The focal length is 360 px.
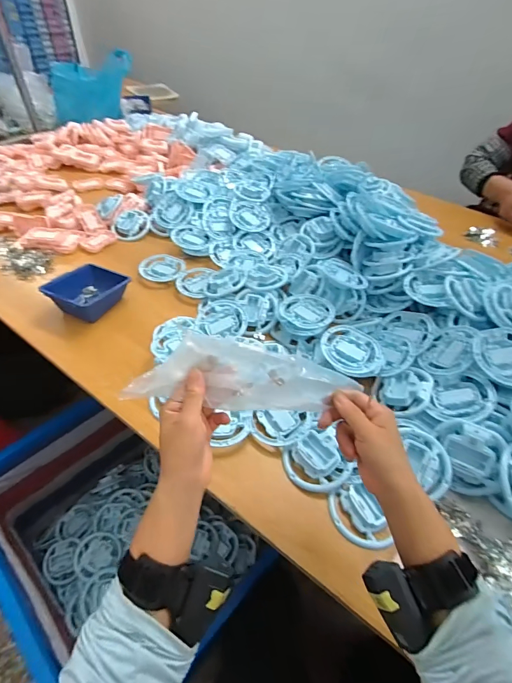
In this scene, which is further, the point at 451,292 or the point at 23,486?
the point at 23,486

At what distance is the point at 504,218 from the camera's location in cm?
103.2

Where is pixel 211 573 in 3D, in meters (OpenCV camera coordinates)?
(-0.040, 0.206, 0.317)

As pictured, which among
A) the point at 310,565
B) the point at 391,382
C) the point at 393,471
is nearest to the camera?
the point at 393,471

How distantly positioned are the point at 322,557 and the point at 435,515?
6.88 inches

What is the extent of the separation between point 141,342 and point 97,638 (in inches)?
18.77

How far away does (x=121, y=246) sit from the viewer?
911mm

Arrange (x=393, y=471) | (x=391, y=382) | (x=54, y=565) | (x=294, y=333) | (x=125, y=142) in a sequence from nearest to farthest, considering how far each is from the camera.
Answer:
1. (x=393, y=471)
2. (x=391, y=382)
3. (x=294, y=333)
4. (x=54, y=565)
5. (x=125, y=142)

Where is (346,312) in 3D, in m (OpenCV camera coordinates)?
(0.189, -0.061, 0.752)

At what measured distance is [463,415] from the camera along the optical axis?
53.6 cm

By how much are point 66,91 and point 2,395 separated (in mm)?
1080

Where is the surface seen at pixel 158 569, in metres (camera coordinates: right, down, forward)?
(-0.084, 0.198, 0.311)

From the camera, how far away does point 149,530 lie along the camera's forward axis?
0.325 m

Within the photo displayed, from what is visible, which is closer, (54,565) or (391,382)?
(391,382)

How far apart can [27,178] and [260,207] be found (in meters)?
0.709

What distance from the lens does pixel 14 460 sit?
2.860ft

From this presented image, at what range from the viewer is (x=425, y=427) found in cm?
54.9

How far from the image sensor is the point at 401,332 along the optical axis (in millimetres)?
676

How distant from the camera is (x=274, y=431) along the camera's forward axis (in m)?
0.562

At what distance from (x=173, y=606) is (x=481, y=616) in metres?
0.260

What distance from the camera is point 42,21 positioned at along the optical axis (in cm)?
166.8

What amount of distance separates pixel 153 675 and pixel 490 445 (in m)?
0.473
